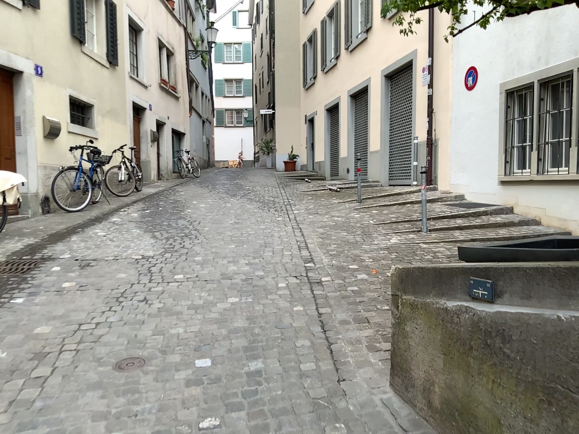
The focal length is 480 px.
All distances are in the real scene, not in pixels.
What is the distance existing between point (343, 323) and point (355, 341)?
28 cm

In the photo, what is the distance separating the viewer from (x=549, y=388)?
5.11 ft

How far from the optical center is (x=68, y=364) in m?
2.74

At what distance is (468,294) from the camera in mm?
1836

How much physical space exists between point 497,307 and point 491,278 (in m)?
0.18

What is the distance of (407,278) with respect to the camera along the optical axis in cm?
228

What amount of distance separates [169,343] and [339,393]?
115cm

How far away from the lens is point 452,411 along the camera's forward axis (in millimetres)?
1967

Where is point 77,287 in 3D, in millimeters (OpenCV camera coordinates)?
(-1749, 588, 4055)

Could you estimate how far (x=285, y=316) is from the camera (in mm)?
3361

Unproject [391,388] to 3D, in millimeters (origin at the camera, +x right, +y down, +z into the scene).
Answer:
(527, 849, 2381)

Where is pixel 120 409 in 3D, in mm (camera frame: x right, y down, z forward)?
(-782, 912, 2287)

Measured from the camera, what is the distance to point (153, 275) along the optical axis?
4363 millimetres

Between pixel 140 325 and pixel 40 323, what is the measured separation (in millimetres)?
707

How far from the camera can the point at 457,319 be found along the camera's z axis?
195 cm

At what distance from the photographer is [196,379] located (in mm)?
2535

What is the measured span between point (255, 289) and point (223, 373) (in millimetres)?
1377
